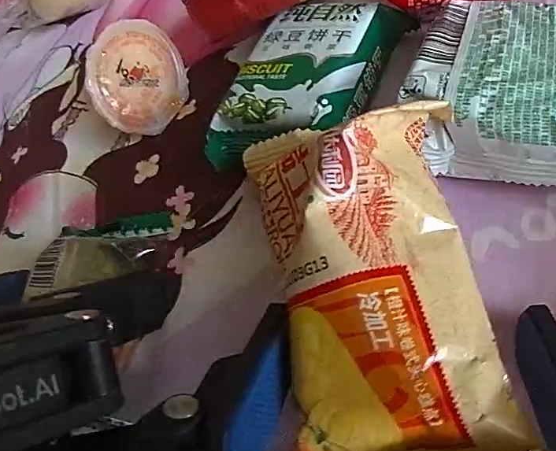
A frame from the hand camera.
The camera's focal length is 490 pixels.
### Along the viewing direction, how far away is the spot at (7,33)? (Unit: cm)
Looks like 28.5 centimetres.

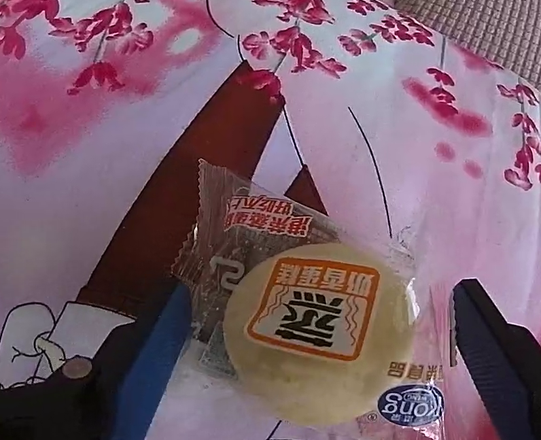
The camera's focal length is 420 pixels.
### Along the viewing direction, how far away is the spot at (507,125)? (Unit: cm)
Looks like 19.1 centimetres.

